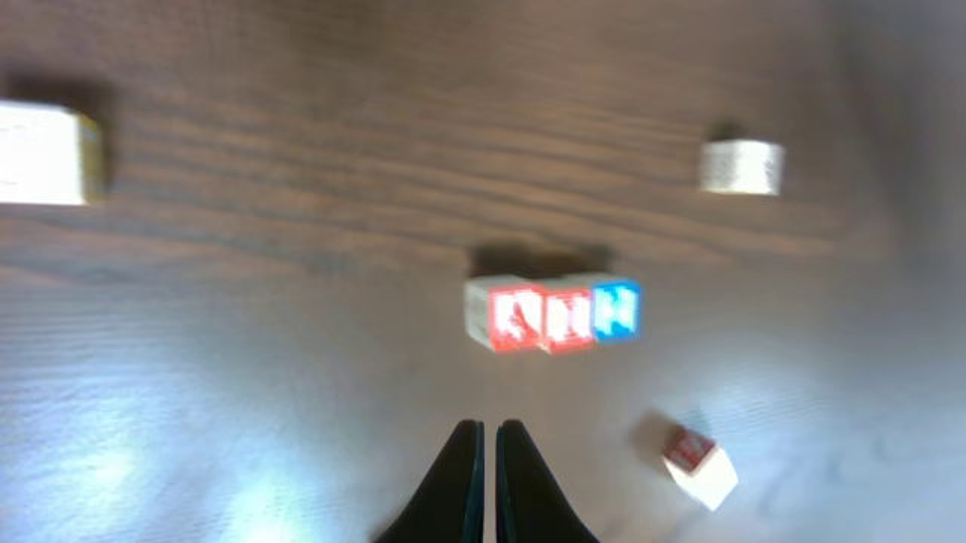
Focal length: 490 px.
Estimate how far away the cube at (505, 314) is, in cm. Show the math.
Actual size ≈ 4.1 cm
Edge pixels: (465, 314), (542, 314)
Size in the image = 542 - 465 = 77 px
Distance = focal length × actual size / size in the image = 490 × 4.1 / 77 = 26.1 cm
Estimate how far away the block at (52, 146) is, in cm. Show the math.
Actual size ≈ 3.1 cm
Edge pixels: (52, 106), (52, 204)
Size in the image = 204 - 106 = 98 px
Distance = focal length × actual size / size in the image = 490 × 3.1 / 98 = 15.5 cm
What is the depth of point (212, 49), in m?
0.197
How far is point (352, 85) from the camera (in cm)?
22.3
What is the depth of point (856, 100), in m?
0.389
